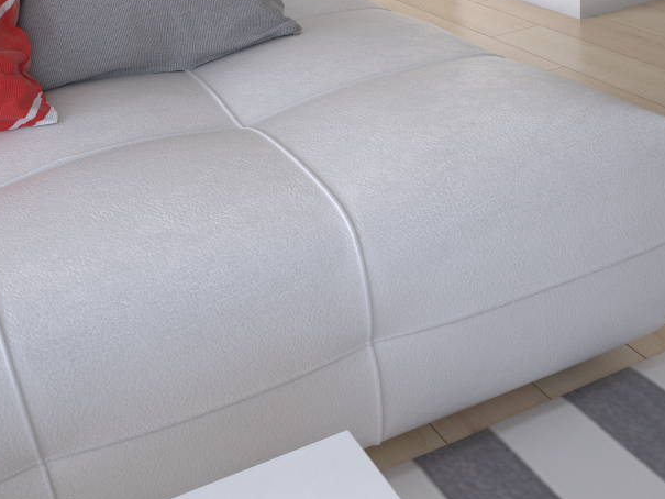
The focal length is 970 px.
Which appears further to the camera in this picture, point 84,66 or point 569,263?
point 84,66

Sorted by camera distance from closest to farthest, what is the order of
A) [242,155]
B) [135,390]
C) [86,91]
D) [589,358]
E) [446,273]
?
1. [135,390]
2. [446,273]
3. [242,155]
4. [589,358]
5. [86,91]

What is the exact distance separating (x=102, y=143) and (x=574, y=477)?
31.8 inches

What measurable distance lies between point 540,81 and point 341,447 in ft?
2.71

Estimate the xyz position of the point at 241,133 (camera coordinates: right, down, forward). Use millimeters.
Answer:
(-132, -167, 1403)

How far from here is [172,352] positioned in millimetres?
1096

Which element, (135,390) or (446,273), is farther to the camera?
(446,273)

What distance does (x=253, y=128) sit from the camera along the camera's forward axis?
1422 mm

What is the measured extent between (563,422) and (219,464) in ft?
1.66

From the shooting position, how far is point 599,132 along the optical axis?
1.28m

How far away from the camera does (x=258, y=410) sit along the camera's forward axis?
46.3 inches

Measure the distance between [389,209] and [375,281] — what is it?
90mm

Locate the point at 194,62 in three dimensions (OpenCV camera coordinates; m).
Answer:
(-0.24, -0.33, 1.69)

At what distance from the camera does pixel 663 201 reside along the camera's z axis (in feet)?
4.36

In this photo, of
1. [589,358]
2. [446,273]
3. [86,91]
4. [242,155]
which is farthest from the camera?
[86,91]

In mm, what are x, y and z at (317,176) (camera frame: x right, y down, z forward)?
(-19, -93, 1237)

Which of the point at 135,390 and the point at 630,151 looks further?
the point at 630,151

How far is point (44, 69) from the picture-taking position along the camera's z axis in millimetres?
1583

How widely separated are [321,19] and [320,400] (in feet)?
2.93

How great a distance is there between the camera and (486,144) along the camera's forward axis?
4.13ft

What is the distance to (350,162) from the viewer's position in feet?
4.12

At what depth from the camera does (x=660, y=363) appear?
4.87 feet

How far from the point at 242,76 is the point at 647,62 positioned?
149 centimetres
